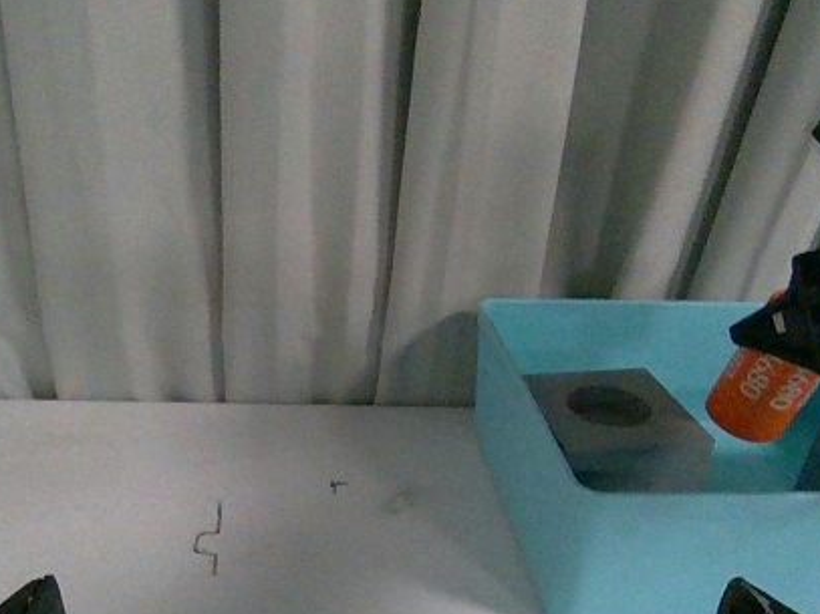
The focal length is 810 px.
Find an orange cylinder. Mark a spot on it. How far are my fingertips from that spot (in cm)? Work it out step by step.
Where the fingertips would meet: pixel (370, 588), depth ≈ 10.2 cm
Orange cylinder: pixel (758, 395), depth ≈ 40.7 cm
Forward = object depth - fingertip depth = 40.7 - 10.2 = 30.5 cm
Right of the fingertips ≈ 22.5 cm
Down from the fingertips ≈ -3.3 cm
Total distance = √(forward² + right² + down²) = √(30.5² + 22.5² + (-3.3)²) = 38.0 cm
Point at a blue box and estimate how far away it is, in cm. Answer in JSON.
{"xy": [619, 562], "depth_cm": 40.8}
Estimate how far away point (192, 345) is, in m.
0.62
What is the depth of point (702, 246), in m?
0.58
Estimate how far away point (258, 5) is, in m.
0.47
